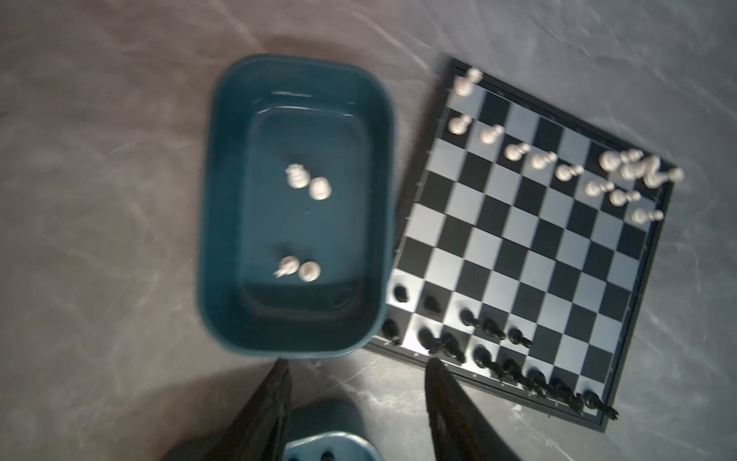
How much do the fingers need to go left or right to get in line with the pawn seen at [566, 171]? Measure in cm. right 24.4
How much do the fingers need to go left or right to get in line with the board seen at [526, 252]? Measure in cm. right 19.5
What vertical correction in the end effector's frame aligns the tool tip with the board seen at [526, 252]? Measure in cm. down 7.0
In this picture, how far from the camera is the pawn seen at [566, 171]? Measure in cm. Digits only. 29.8
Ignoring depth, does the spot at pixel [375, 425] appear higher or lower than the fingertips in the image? lower
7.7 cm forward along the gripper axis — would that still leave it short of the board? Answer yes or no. yes
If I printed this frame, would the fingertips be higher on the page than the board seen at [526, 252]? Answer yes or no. no
